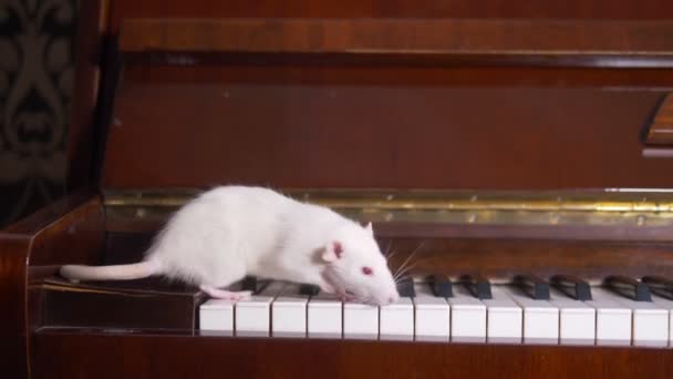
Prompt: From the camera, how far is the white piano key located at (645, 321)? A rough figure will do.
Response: ~695mm

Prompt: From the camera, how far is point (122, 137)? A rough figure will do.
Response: ~844mm

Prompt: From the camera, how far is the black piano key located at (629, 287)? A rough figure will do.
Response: ~765mm

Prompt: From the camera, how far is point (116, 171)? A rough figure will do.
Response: ~832mm

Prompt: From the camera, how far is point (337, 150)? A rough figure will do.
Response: ~844mm

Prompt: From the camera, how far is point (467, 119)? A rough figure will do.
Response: ~849mm

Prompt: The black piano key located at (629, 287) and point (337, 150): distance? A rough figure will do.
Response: ~246mm

